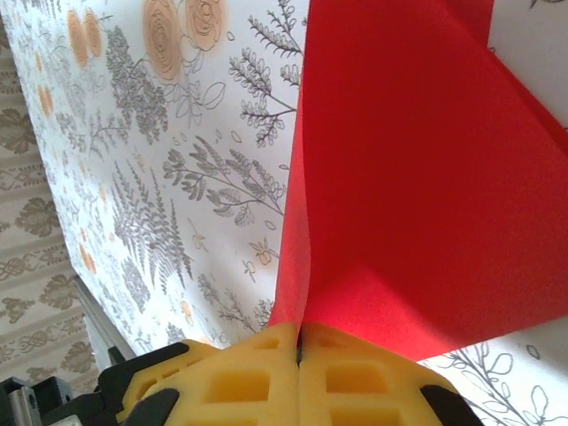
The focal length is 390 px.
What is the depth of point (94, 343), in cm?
69.0
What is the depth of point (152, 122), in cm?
21.4
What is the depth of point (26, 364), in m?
0.668
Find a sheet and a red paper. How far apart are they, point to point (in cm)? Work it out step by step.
Sheet: pixel (158, 63), depth ≈ 18.9 cm
Red paper: pixel (451, 213), depth ≈ 8.5 cm
Gap across the image ≈ 12.1 cm
Depth gap = 18.9 − 8.5 = 10.4 cm
Total distance = √(gap across the image² + depth gap²) = √(12.1² + 10.4²) = 16.0 cm
